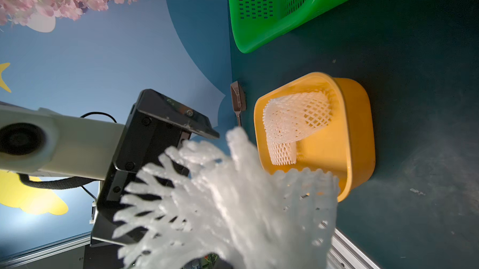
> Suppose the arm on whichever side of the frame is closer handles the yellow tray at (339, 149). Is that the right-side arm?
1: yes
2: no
1: yes
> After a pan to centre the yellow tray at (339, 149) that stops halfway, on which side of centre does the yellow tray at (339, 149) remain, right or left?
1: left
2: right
2: right
